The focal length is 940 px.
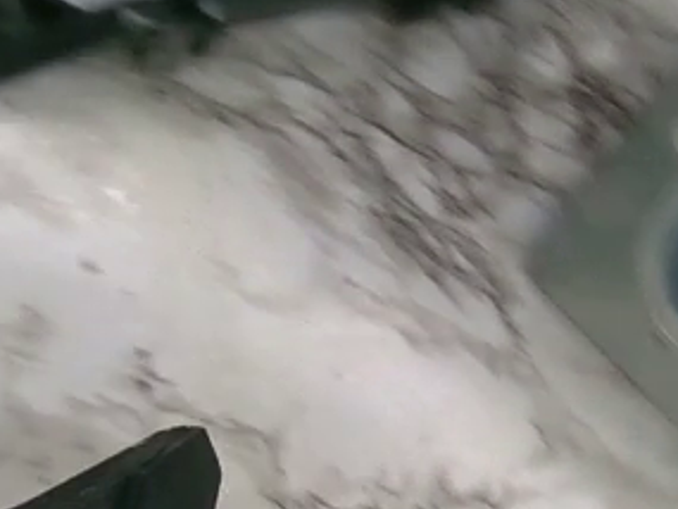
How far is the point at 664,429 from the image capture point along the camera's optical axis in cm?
37.3

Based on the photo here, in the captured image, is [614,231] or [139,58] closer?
[614,231]

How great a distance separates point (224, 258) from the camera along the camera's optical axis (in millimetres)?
326

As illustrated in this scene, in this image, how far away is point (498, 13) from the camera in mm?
350

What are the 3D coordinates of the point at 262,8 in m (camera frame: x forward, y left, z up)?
(0.248, 0.018, 0.062)

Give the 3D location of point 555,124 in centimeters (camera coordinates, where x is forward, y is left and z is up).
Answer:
(35.7, -8.4, 5.0)

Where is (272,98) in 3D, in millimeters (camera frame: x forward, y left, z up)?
(329, 21, 52)

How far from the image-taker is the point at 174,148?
32.1 centimetres

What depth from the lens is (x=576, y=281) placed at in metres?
0.318

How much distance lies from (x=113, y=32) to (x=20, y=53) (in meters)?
0.030

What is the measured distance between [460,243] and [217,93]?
0.327ft

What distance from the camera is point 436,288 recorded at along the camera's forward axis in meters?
0.346

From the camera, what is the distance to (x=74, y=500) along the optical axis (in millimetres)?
114

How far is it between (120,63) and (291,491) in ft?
0.502

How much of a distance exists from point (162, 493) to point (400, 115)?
231 mm

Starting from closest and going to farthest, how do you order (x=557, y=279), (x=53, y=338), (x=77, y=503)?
(x=77, y=503) < (x=53, y=338) < (x=557, y=279)

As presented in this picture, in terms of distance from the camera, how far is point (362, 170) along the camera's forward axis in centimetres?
33.7

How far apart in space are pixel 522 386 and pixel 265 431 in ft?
0.327

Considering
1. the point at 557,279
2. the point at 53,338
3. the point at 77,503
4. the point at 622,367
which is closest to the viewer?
the point at 77,503

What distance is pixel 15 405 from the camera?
1.016ft

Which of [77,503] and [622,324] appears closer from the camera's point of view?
[77,503]

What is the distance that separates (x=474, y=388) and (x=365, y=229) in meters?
0.074

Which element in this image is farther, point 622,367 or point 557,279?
point 622,367
